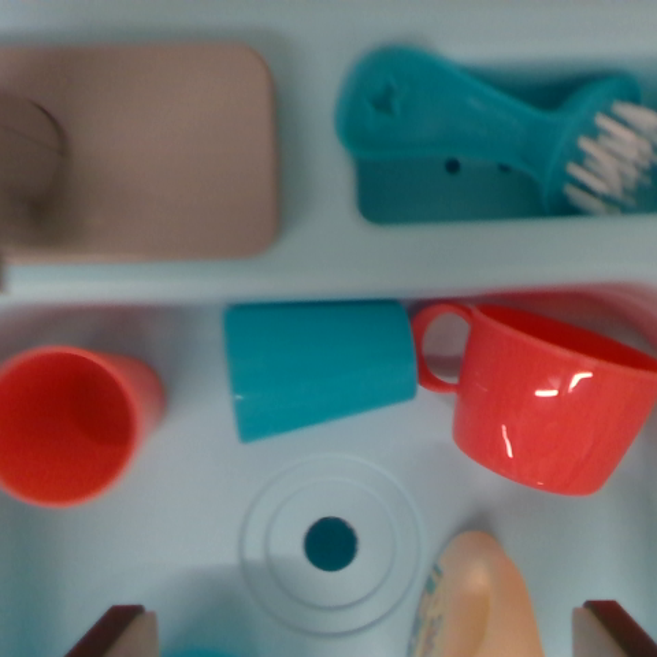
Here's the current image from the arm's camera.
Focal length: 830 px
grip width for the drain at (330,544): 1.7 centimetres
the upright red cup at (60,424) camera distance: 25.2 centimetres
the teal cup at (318,367) z-depth: 23.6 centimetres
